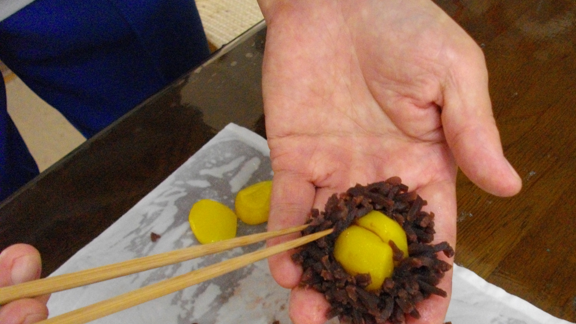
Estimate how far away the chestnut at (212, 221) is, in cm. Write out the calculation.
Edge pixels: (188, 221), (237, 221)
Real span ≈ 2.8 cm
Span in pixels = 237 - 188 = 49 px
Focal length ≈ 690 px
Depth = focal length × real span / span in pixels = 690 × 2.8 / 49 = 39.4 cm
